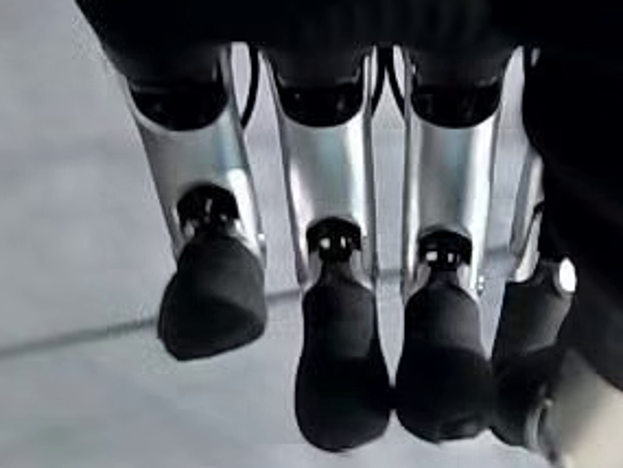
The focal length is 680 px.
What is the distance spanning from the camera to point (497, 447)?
452 mm

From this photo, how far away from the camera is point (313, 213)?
145mm

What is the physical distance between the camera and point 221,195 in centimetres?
13.4

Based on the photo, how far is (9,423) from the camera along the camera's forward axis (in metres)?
0.52

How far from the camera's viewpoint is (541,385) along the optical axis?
0.329ft

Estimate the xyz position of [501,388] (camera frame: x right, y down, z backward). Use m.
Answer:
(0.033, 0.027, -0.113)

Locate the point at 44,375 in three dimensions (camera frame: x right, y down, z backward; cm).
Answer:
(-19.6, 10.7, -52.6)

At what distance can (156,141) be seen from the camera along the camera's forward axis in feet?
0.43

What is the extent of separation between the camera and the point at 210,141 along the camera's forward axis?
130 millimetres

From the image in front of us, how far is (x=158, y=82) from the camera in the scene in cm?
11.5

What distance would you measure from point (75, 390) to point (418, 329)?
44.9cm

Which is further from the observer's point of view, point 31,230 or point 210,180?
point 31,230

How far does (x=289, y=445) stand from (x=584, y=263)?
434 mm

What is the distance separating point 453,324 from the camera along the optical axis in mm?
124

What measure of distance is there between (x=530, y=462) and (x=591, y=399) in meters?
0.40

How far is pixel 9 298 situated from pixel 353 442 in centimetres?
48.4

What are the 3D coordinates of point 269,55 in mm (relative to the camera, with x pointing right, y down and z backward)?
(-6, -29, -122)

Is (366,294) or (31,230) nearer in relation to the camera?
(366,294)

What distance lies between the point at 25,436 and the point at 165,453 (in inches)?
4.13

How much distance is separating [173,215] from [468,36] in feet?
0.24
